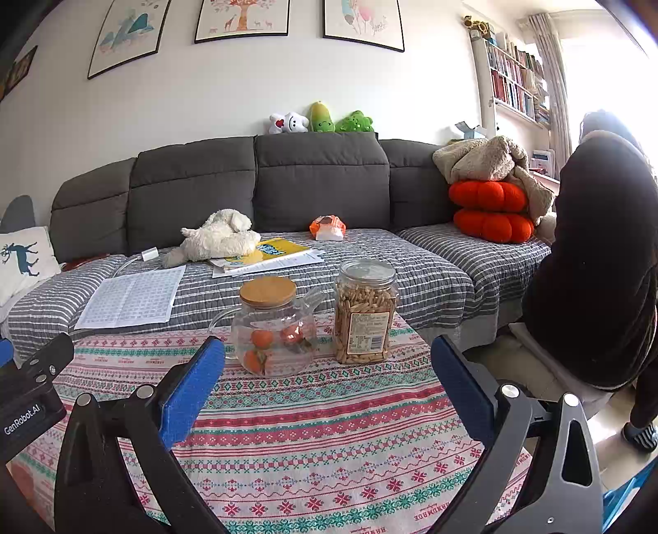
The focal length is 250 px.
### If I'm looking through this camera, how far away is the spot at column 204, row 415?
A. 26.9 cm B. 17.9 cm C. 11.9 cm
A. 26.9 cm

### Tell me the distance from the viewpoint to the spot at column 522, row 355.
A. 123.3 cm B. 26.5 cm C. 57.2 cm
C. 57.2 cm

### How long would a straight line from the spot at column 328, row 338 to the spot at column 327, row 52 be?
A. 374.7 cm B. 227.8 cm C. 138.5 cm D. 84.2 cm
C. 138.5 cm

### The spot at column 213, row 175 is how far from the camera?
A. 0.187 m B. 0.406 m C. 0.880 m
C. 0.880 m

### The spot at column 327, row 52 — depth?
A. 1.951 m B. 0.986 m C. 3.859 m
B. 0.986 m

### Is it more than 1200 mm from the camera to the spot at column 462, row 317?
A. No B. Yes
A. No

